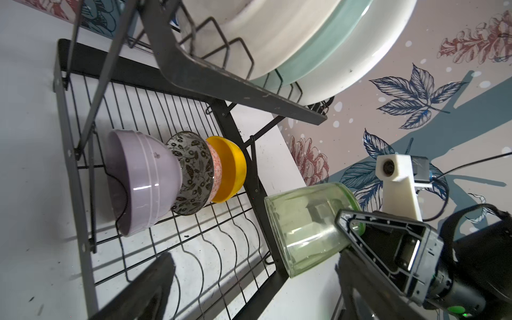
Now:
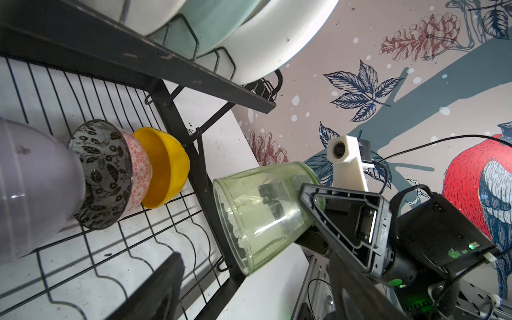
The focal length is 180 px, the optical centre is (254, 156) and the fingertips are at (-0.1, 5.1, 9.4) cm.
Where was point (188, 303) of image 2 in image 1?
[244, 285]
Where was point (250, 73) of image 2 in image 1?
[314, 97]
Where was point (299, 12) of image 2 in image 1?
[362, 48]
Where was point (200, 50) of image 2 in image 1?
[282, 86]
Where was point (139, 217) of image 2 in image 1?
[207, 208]
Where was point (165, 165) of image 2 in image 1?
[230, 168]
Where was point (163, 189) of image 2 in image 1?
[227, 187]
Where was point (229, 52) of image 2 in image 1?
[298, 83]
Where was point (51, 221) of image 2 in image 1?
[166, 205]
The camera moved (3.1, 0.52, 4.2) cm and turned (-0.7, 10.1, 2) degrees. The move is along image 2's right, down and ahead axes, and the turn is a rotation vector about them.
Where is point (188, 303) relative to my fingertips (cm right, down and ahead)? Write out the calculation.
Match in image 1: (244, 285)
Lens distortion: small
Without the rotation = (244, 285) rotated by (0.7, -10.1, -2) degrees = (216, 285)
Parallax in x = 216 - 188 = 28 px
Pixels from centre = 216 - 254 = -38 px
Depth = (focal length · move right - pixels from centre · move ahead) / parallax = (180 · 3.1 - (-38) · 4.2) / 28 = (558 - (-159.6)) / 28 = 717.6 / 28 = 25.6 cm
Right of the camera ≈ -9.5 cm
Down from the camera ≈ 19.6 cm
From the fingertips = (right, down, depth) - fingertips = (-9.5, 19.6, 25.6) - (-0.1, 5.1, 9.4) = (-9.4, 14.5, 16.2) cm
If I closed now, would that point be between the fingertips? no
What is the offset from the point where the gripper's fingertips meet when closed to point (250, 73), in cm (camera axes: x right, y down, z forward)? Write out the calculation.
Match in image 1: (314, 97)
Lens distortion: small
Without the rotation = (314, 97) rotated by (0.7, -10.1, -2) degrees = (279, 96)
Parallax in x = 279 - 250 = 29 px
Pixels from centre = 279 - 254 = 25 px
Depth = (focal length · move right - pixels from centre · move ahead) / parallax = (180 · 3.1 - 25 · 4.2) / 29 = (558 - 105) / 29 = 453 / 29 = 15.6 cm
Right of the camera ≈ -0.3 cm
Down from the camera ≈ -6.7 cm
From the fingertips = (right, down, depth) - fingertips = (-0.3, -6.7, 15.6) - (-0.1, 5.1, 9.4) = (-0.2, -11.8, 6.2) cm
If I closed now, would that point be between the fingertips? no
